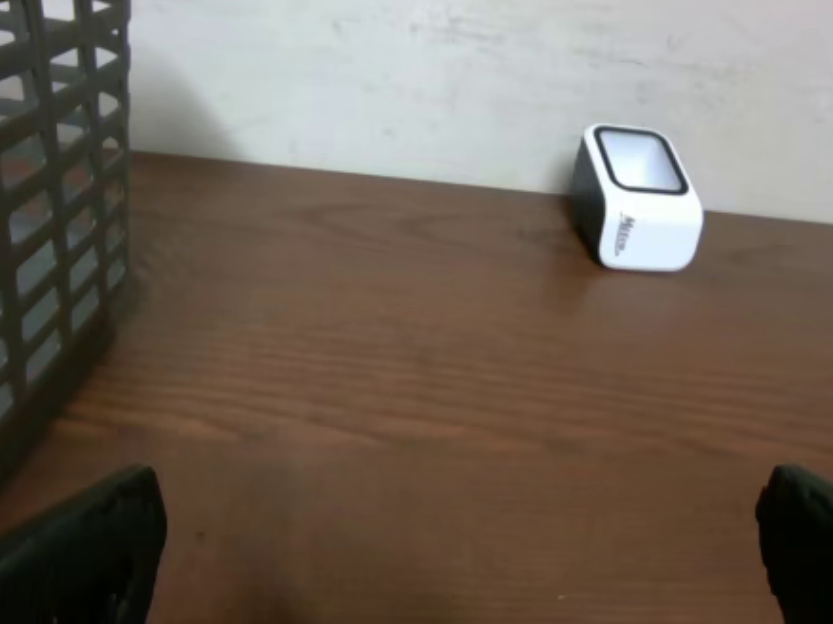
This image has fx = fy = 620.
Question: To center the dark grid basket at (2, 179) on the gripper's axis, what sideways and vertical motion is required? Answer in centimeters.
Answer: left by 16.1, up by 1.0

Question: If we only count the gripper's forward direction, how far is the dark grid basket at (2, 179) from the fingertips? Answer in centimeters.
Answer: 14.1

